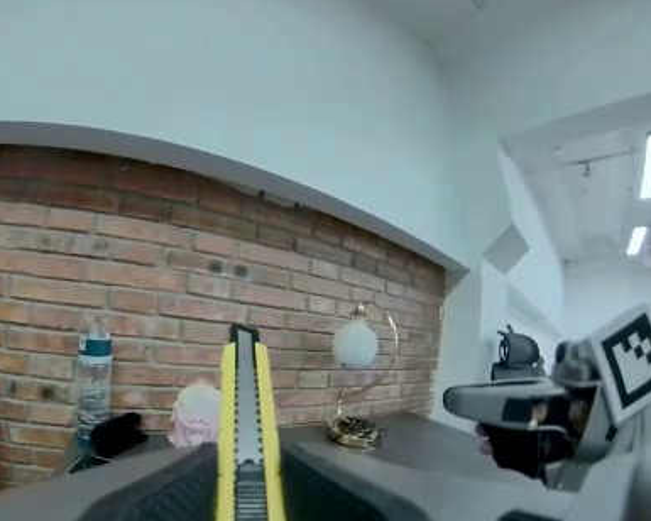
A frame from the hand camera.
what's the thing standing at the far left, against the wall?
a clear bottle with a teal lid
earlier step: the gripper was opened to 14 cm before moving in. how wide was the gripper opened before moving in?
14 cm
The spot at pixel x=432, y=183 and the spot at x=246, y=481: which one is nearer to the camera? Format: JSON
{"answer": "spot at x=246, y=481"}
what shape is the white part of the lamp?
it's round, like a ball.
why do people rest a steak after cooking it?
resting helps the meat hold onto its juices when you cut it.
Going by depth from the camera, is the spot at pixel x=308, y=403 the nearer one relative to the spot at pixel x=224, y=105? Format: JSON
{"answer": false}
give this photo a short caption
gripper facing a brick wall nook
